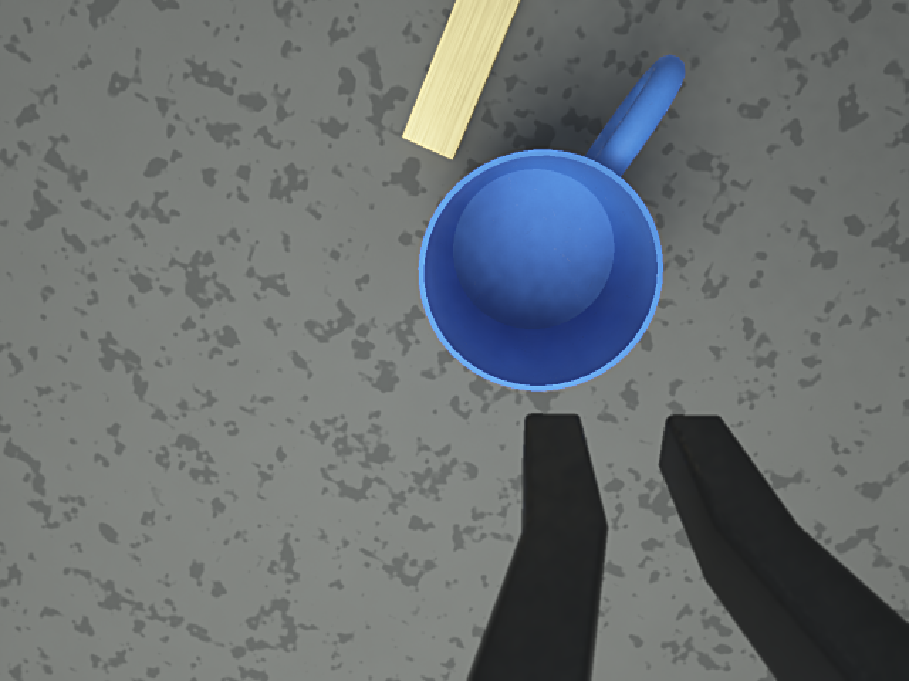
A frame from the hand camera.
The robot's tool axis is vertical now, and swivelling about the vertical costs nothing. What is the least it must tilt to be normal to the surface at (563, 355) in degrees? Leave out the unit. 87
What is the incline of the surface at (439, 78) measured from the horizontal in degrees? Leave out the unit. 0
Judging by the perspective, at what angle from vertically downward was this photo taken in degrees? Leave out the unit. 15
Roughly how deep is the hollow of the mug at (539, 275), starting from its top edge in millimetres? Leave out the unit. 60
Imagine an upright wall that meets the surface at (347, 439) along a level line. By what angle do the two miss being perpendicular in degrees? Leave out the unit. 0
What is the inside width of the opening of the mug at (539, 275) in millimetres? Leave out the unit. 71
